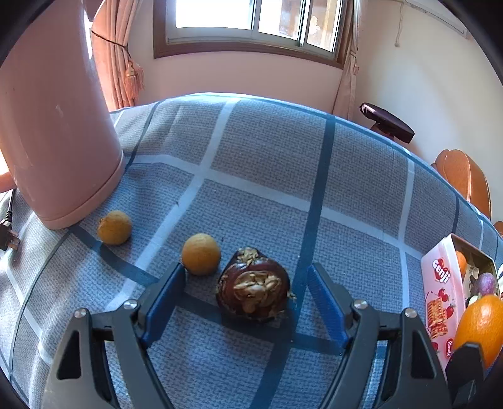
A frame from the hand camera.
Is the breadth of the small yellow-orange fruit at (201,254) smaller than 10 millimetres? Return JSON.
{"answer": false}
For my depth test, please say which of the counter at (267,151) and the small yellow-orange fruit at (201,254) is the farther object. Return JSON.
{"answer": "counter"}
